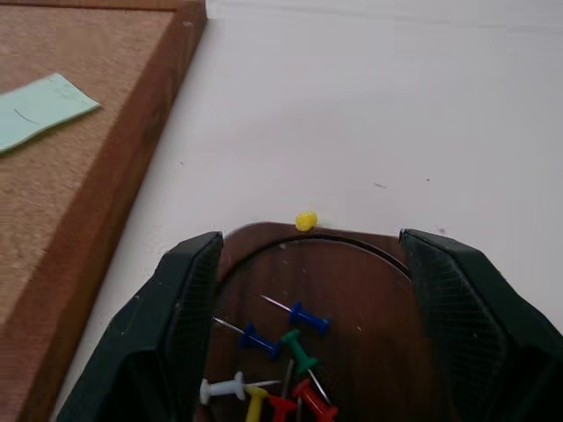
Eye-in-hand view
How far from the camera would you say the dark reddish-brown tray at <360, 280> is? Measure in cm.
14 cm
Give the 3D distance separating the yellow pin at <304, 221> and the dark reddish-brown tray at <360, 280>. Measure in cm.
3 cm
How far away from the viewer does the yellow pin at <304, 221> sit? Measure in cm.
15 cm
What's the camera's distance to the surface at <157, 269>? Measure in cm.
8 cm
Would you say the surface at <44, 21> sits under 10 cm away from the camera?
No
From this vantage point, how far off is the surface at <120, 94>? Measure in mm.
192 mm
